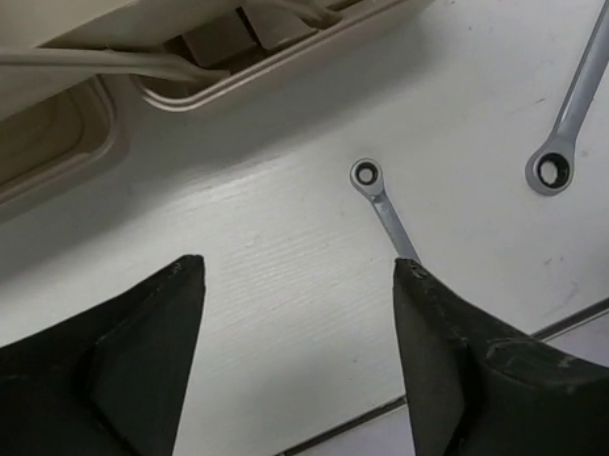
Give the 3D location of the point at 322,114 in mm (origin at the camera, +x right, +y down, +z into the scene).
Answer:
(13, -79, 358)

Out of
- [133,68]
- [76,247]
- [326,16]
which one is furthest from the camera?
[76,247]

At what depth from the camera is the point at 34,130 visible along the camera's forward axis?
336 millimetres

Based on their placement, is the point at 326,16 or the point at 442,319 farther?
the point at 326,16

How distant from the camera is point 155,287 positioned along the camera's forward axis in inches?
4.65

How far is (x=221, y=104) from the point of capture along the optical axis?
1.143 ft

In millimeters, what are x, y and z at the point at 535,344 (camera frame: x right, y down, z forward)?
(38, 19, 84)

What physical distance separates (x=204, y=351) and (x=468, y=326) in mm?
283

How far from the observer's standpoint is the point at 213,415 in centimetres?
35.0

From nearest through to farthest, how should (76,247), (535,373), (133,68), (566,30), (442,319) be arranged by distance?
(535,373)
(442,319)
(133,68)
(76,247)
(566,30)

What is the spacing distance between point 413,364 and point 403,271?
0.084 ft

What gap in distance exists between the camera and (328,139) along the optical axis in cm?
35.9

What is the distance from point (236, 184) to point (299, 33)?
4.31 inches

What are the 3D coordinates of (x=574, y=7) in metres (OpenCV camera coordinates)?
(0.205, -0.168, 0.379)

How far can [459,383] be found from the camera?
78 mm

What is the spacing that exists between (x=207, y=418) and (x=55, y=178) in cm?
18.8

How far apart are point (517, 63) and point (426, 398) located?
34.1 centimetres

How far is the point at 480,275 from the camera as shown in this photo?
0.371 metres

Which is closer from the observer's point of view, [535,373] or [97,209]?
[535,373]

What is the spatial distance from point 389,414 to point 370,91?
8.94 inches

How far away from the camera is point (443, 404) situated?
0.088m

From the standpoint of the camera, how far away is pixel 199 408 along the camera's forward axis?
1.146 feet
